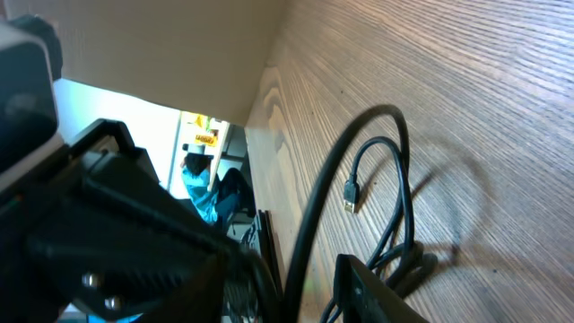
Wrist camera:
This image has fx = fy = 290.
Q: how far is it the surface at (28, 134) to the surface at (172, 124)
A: The direct distance between the surface at (28, 134) and the surface at (172, 124) works out to 2449 mm.
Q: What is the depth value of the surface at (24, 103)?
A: The estimated depth of the surface at (24, 103) from the camera is 95 mm.
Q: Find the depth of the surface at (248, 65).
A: The surface at (248, 65) lies at roughly 763 mm from the camera.
